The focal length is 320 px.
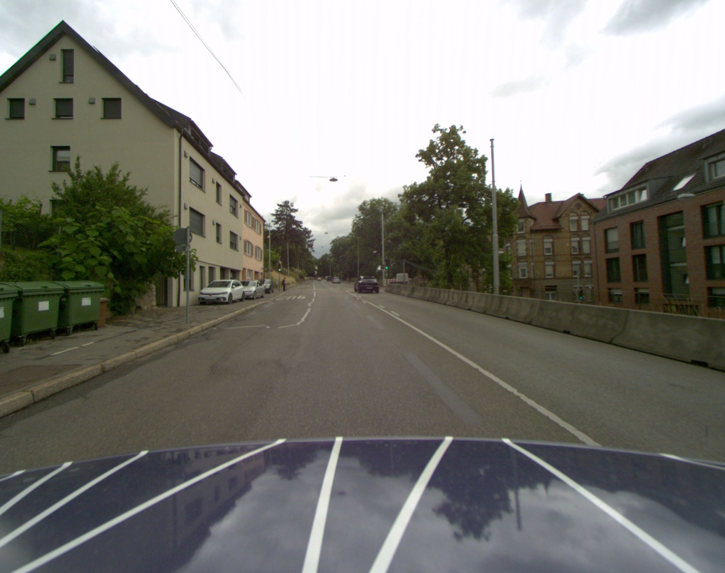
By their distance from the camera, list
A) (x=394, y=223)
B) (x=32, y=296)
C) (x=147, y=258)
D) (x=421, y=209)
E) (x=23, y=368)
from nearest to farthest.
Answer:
1. (x=23, y=368)
2. (x=32, y=296)
3. (x=147, y=258)
4. (x=421, y=209)
5. (x=394, y=223)

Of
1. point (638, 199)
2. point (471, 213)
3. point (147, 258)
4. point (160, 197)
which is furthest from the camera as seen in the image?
point (638, 199)

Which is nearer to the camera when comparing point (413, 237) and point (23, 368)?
point (23, 368)

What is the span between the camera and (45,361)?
6182mm

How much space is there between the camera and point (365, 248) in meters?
61.8

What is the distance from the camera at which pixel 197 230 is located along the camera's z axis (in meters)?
18.8

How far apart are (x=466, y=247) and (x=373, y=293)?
8331 mm

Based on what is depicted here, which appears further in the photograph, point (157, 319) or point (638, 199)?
point (638, 199)

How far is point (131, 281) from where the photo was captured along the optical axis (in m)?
11.9

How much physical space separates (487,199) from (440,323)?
15.8m

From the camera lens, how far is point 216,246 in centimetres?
2132

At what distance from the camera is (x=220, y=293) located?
17.6 m

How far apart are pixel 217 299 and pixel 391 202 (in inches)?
1606

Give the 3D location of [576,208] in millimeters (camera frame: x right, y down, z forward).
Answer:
(28984, -10656, 46322)

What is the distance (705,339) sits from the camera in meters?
6.07

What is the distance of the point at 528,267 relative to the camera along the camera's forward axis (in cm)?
4651

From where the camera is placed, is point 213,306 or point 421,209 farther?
point 421,209

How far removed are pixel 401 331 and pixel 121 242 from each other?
377 inches

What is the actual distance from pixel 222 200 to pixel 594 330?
74.3ft

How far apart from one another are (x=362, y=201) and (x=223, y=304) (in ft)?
132

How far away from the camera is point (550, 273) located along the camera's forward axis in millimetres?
46810

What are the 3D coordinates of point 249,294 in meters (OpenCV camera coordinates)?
(-7.98, 0.51, 22.29)

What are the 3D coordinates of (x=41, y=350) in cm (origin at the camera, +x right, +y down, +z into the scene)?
(-740, 147, 700)
